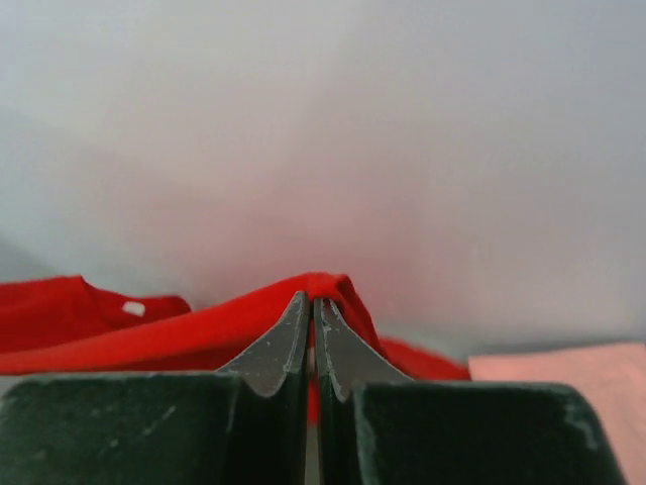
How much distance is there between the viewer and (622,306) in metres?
0.51

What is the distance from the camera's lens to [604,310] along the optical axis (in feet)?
1.70

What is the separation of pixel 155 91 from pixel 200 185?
0.402ft

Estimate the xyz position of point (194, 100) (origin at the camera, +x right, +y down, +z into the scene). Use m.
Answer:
(-0.142, -0.160, 0.434)

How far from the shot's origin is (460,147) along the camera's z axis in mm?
414

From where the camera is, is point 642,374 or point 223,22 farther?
point 642,374

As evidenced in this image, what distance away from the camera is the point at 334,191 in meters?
0.48

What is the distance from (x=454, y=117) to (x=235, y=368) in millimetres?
383

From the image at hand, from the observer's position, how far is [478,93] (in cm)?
37.8

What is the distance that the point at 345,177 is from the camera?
46.4 cm

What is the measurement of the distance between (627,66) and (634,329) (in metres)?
0.36

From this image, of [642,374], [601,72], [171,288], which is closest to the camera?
[601,72]

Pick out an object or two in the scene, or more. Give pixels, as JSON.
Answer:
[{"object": "shirt", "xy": [151, 333]}]

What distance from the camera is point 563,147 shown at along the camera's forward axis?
0.40 m

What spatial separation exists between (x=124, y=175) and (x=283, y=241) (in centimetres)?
22.8

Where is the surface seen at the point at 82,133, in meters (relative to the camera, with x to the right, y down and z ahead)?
(-0.301, -0.140, 0.490)

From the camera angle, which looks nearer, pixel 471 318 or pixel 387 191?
pixel 387 191

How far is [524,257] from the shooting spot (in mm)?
488
